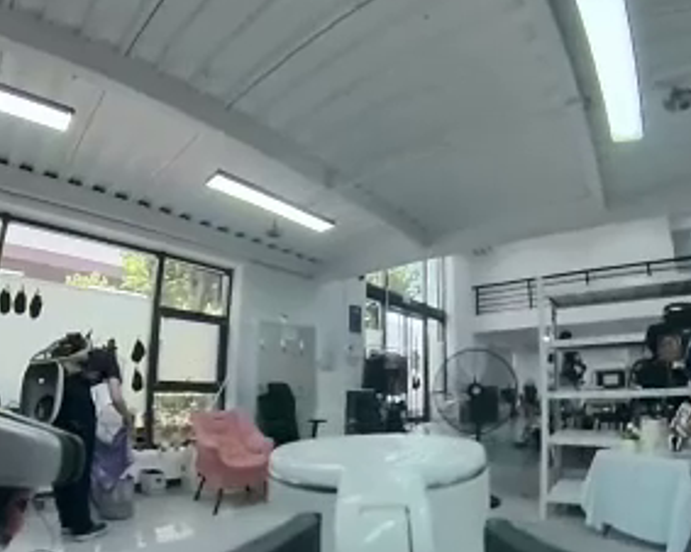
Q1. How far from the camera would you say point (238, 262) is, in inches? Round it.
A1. 178 in

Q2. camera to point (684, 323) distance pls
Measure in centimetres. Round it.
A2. 198 cm

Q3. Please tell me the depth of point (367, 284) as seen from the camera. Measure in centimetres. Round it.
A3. 549 cm

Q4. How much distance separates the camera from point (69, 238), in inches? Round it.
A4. 134 in

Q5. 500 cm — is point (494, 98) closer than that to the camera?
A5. yes

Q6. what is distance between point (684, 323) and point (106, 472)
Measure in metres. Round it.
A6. 4.63 m

